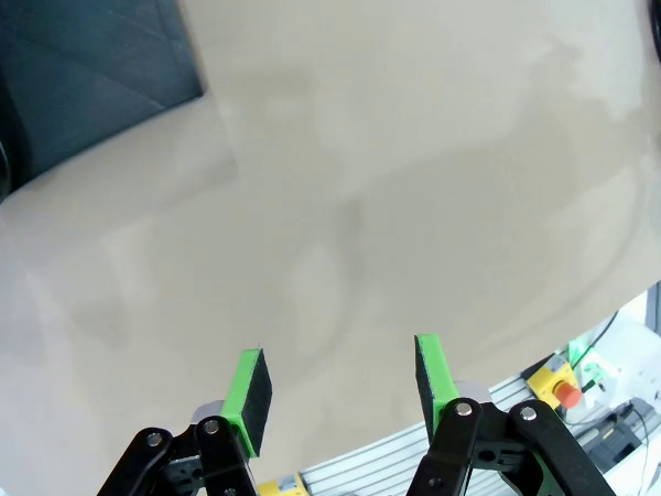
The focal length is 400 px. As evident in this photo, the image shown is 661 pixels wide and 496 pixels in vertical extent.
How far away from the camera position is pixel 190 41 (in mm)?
272

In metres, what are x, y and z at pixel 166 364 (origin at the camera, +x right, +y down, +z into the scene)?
(-0.152, 0.108, 0.339)

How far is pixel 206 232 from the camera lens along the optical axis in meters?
0.317

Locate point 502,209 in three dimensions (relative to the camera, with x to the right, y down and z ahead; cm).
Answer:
(17.1, -3.8, 36.9)

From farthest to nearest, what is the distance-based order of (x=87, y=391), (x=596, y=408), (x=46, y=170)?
(x=596, y=408), (x=87, y=391), (x=46, y=170)

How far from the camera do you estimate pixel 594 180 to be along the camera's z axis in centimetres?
38.7

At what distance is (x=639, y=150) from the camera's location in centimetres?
39.4

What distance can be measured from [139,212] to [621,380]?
0.764m

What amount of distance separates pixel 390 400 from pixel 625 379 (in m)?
0.480

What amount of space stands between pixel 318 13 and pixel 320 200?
0.514ft

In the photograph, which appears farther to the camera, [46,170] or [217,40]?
[217,40]

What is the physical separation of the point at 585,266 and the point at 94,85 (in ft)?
1.707

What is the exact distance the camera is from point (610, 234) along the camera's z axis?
0.415m

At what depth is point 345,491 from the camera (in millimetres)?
614

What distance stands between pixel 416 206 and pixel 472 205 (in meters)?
0.058

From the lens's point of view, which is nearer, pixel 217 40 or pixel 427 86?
pixel 217 40

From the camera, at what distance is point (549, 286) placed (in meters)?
0.410

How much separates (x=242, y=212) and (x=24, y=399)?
1.050ft

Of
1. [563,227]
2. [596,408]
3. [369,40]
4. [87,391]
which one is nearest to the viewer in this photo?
[369,40]

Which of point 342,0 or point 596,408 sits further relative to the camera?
point 596,408

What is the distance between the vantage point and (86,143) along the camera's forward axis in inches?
8.81

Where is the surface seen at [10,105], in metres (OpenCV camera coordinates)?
(-0.213, -0.095, 0.191)

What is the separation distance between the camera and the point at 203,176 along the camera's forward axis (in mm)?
304
